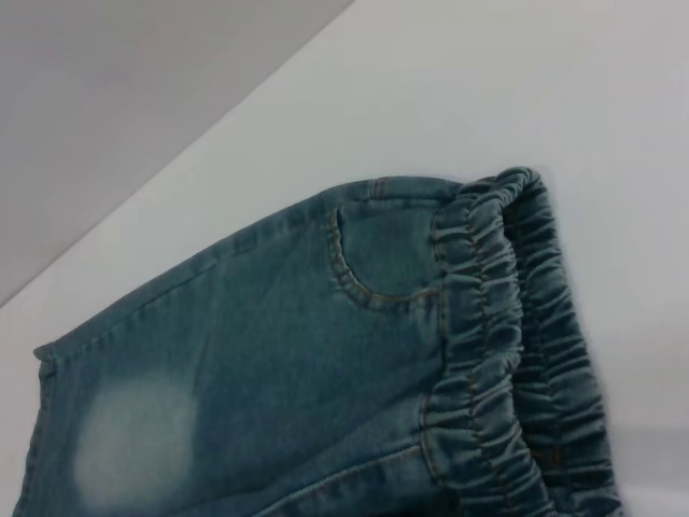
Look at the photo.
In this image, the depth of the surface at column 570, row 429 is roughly 27.9 centimetres.
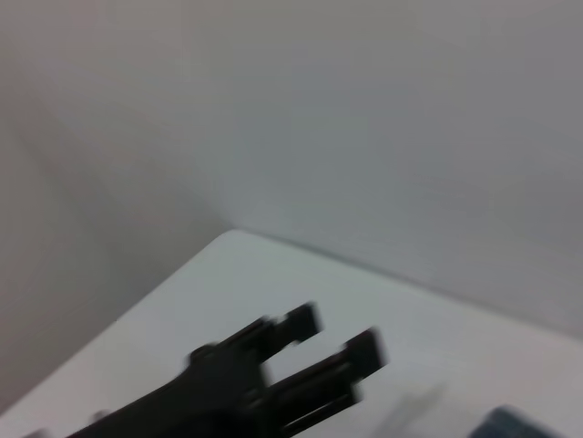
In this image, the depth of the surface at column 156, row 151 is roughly 68.4 centimetres.
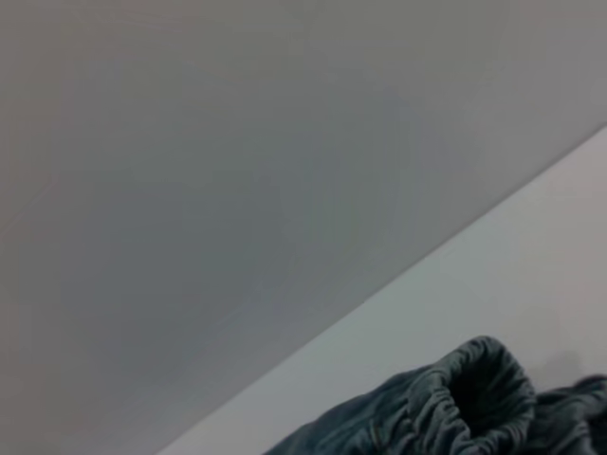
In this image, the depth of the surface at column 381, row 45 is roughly 29.3 centimetres.
